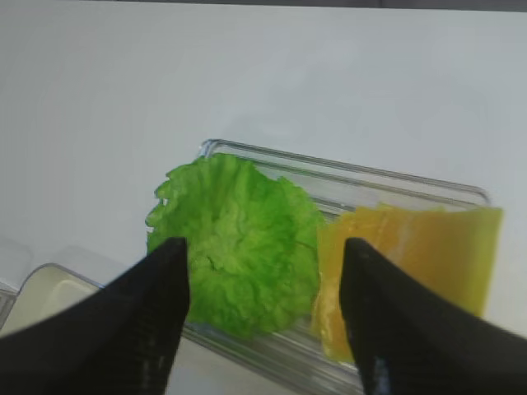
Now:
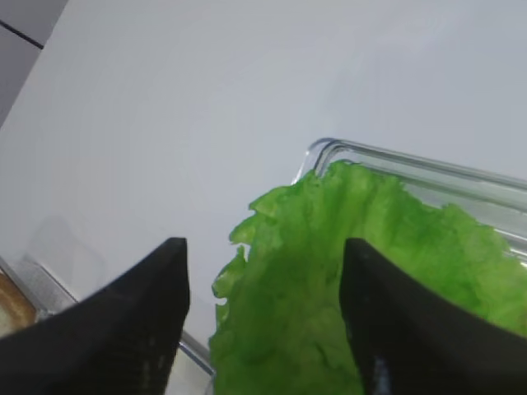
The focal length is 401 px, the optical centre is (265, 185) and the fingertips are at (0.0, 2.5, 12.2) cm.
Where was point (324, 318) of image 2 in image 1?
[211, 240]
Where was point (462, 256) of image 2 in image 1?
[286, 203]
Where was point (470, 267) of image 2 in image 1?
[290, 208]
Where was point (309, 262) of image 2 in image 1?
[202, 208]
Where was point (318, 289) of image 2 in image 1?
[207, 223]
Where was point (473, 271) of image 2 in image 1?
[292, 210]
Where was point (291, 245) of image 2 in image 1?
[191, 197]
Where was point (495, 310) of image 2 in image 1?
[302, 229]
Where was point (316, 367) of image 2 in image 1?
[207, 269]
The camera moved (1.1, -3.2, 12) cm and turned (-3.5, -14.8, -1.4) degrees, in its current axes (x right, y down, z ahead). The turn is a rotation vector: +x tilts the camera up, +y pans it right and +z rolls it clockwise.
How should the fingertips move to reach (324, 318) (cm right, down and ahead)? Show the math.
Same point in image 1: (211, 240)
Lens distortion: small
Corrected for the turn = (211, 240) rotated by (3.5, 14.8, 1.4) degrees = (314, 215)
Parallax in y = 215 - 318 = -103 px
Pixels from centre = 215 - 185 = 30 px
Depth = (focal length * move down - pixels from centre * move ahead) / parallax = (401 * (-3.2) - 30 * 12) / (-103) = (-1283.2 - 360) / (-103) = -1643.2 / (-103) = 16.0 cm
Right of the camera = (x - centre x) * depth / focal length = (324 - 265) * 16.0 / 401 = 2.4 cm
Down from the camera = (y - centre y) * depth / focal length = (318 - 185) * 16.0 / 401 = 5.3 cm
From the fingertips = (right, down, depth) - fingertips = (2.4, 5.3, 16.0) - (0.0, 2.5, 12.2) = (2.4, 2.8, 3.8) cm
Between the fingers? no
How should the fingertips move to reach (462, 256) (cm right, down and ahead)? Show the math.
Same point in image 1: (286, 203)
Lens distortion: small
Corrected for the turn = (286, 203) rotated by (3.5, 14.8, 1.4) degrees = (394, 180)
Parallax in y = 180 - 256 = -76 px
Pixels from centre = 180 - 185 = -5 px
Depth = (focal length * move down - pixels from centre * move ahead) / parallax = (401 * (-3.2) - (-5) * 12) / (-76) = (-1283.2 - (-60)) / (-76) = -1223.2 / (-76) = 16.1 cm
Right of the camera = (x - centre x) * depth / focal length = (462 - 265) * 16.1 / 401 = 7.9 cm
Down from the camera = (y - centre y) * depth / focal length = (256 - 185) * 16.1 / 401 = 2.9 cm
From the fingertips = (right, down, depth) - fingertips = (7.9, 2.9, 16.1) - (0.0, 2.5, 12.2) = (7.9, 0.4, 3.9) cm
Between the fingers? no
